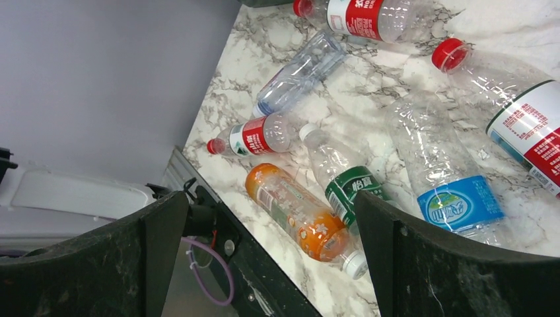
Q1. To reach the bottle at (296,209) in this image, which way should the white cap at (310,127) go vertically?
A1. down

Q2. Seen in this image, does the gripper lie right or left of the white cap at (310,127)?
A2. left

Q3. If a person nudged the bottle at (296,209) into line with the gripper, toward which side of the image would they nudge it?
A3. left

